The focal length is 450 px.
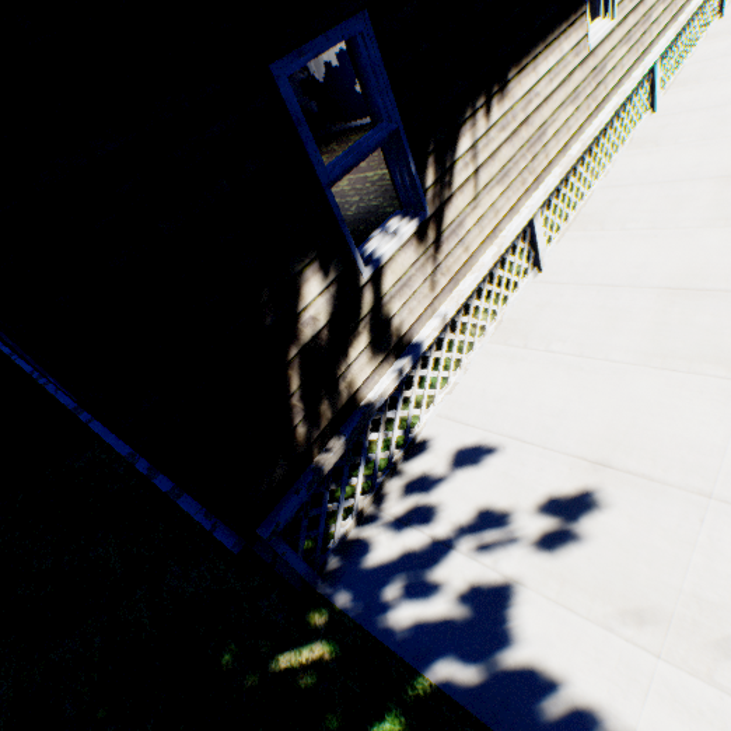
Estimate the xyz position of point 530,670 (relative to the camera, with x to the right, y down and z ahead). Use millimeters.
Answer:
(1115, 2060, 3010)

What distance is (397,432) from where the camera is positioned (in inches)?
181

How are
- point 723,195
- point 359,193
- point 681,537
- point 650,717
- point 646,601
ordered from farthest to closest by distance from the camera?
point 359,193, point 723,195, point 681,537, point 646,601, point 650,717

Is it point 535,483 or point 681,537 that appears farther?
point 535,483

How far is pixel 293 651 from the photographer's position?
3685 millimetres

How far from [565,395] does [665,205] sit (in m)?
3.68

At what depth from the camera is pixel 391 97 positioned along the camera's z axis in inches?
142

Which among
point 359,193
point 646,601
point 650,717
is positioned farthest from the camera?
point 359,193

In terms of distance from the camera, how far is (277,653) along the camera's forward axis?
3723 mm

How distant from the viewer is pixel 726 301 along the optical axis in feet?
15.4

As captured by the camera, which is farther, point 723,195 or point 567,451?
point 723,195

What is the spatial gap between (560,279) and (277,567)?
490cm

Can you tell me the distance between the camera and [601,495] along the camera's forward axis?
12.2 ft

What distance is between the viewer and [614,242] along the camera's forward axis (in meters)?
6.12

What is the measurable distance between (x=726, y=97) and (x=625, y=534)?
8.45m

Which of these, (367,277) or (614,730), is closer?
(614,730)

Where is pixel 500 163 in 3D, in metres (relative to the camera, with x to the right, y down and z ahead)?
(1.47, -2.19, 4.97)

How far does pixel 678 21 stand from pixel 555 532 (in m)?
9.76

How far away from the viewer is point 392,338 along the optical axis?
4.15 metres

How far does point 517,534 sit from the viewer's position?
12.2 feet

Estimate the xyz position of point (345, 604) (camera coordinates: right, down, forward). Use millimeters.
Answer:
(-172, 2063, 3817)

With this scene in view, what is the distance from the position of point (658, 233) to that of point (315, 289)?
4981 millimetres

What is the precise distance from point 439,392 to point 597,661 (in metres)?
2.78
